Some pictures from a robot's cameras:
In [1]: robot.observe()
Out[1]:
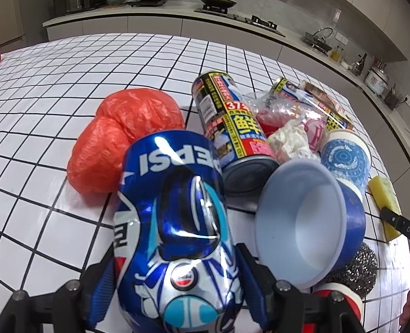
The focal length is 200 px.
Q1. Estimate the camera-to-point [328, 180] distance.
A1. 3.7 inches

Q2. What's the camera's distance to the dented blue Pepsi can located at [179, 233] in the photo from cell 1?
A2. 3.2 inches

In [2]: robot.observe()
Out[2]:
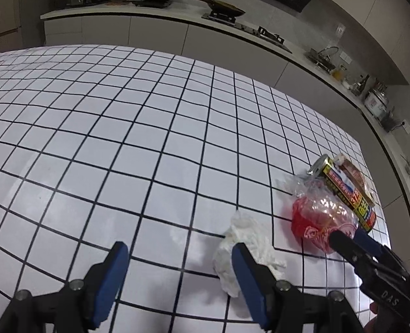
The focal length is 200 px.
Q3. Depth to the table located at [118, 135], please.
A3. 8.6 inches

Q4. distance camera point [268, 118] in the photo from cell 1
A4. 7.9 inches

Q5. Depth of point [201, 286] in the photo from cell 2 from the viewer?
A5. 5.8 inches

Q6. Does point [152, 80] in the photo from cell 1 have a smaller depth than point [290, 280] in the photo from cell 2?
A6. no

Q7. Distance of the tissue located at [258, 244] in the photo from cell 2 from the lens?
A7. 6.8 inches

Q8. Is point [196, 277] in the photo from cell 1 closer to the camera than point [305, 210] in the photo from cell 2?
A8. yes

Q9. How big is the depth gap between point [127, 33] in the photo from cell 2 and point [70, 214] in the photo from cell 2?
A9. 42.6 inches

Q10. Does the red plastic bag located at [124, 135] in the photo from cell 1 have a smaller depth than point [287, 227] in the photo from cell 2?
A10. yes

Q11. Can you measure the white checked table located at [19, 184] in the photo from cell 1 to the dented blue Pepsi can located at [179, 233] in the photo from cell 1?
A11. 6.5 inches

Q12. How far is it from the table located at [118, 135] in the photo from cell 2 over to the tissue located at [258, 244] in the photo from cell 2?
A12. 7.7 inches

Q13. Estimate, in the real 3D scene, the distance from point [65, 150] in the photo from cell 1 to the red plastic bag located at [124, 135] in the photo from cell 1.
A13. 3.2 inches

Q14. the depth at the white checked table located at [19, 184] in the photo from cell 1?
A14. 4.9 inches

